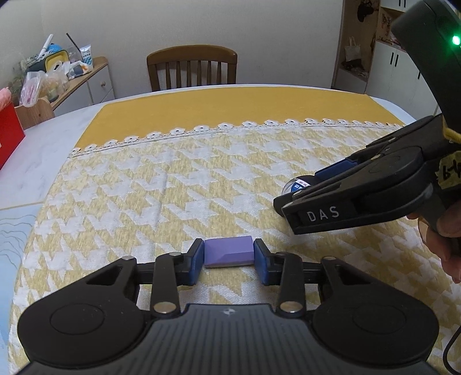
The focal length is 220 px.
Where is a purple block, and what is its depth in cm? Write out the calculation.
Location: (229, 251)
Edges: (227, 237), (229, 266)
Apparent size = √((229 - 227)² + (266 - 237)²) = 29 px
True size ≈ 2.1 cm
Depth = focal length × true size / apparent size = 220 × 2.1 / 29 = 15.9 cm
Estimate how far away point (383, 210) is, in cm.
7.2
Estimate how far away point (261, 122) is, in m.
0.315
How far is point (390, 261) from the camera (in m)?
0.153
